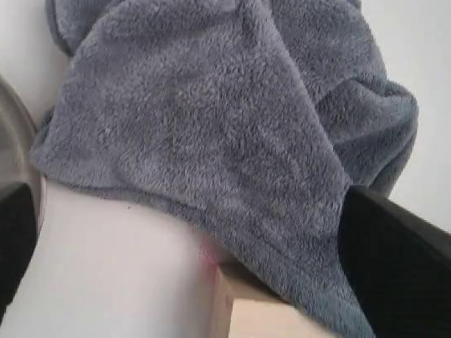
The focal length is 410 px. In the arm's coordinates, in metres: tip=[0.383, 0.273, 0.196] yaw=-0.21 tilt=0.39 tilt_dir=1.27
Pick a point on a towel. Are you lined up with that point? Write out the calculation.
Towel: pixel (200, 79)
Where the gripper would land: (171, 180)
Offset right in the picture ≈ 0.014 m
Offset up in the picture ≈ 0.062 m
Picture right, in the arm's axes = (cos(yaw), sin(yaw)) = (cos(-0.21), sin(-0.21)) = (0.978, -0.208)
Picture up, in the arm's axes = (-sin(yaw), cos(yaw)) = (0.208, 0.978)
Move = offset right × picture right + offset up × picture up = 0.014 × (0.978, -0.208) + 0.062 × (0.208, 0.978) = (0.027, 0.058) m
New position = tip + move = (0.383, 0.273) + (0.027, 0.058) = (0.410, 0.331) m
Length of the move = √(0.027² + 0.058²) = 0.064 m
Lined up (within 0.02 m)? 0.064 ≥ 0.02, so no
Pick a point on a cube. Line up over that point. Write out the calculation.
Cube: pixel (267, 314)
Where the gripper would land: (171, 180)
Offset right in the picture ≈ 0.056 m
Offset up in the picture ≈ -0.072 m
Picture right, in the arm's axes = (cos(yaw), sin(yaw)) = (cos(-0.21), sin(-0.21)) = (0.978, -0.208)
Picture up, in the arm's axes = (-sin(yaw), cos(yaw)) = (0.208, 0.978)
Move = offset right × picture right + offset up × picture up = 0.056 × (0.978, -0.208) + (-0.072) × (0.208, 0.978) = (0.040, -0.082) m
New position = tip + move = (0.383, 0.273) + (0.040, -0.082) = (0.423, 0.191) m
Length of the move = √(0.040² + (-0.082)²) = 0.091 m
Lined up already (within 0.02 m)? 0.091 ≥ 0.02, so no
